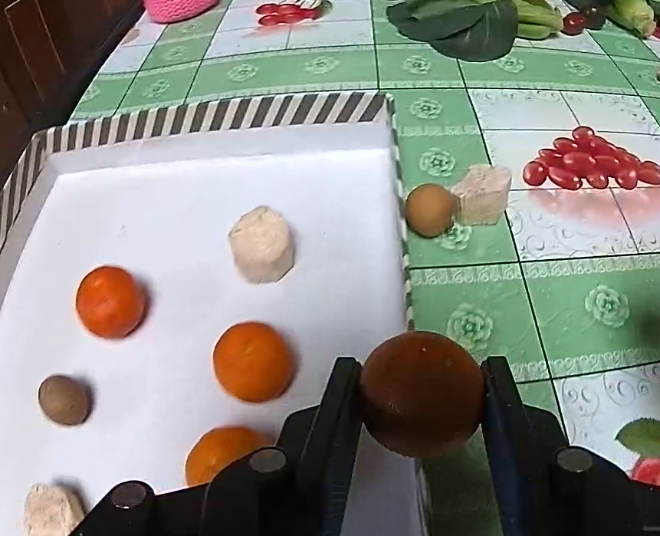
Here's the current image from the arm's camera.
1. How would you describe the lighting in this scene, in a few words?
Bright and fairly even
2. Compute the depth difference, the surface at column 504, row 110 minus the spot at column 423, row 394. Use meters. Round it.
0.17 metres
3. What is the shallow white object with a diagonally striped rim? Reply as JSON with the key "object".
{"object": "tray"}
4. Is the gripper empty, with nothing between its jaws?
No, it is holding a round brown object.
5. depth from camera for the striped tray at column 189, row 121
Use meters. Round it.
0.25 metres
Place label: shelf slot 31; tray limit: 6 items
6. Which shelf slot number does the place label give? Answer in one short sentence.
The place label gives shelf slot 31.
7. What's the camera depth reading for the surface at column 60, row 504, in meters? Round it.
0.15 metres
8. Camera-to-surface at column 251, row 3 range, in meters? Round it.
0.39 metres
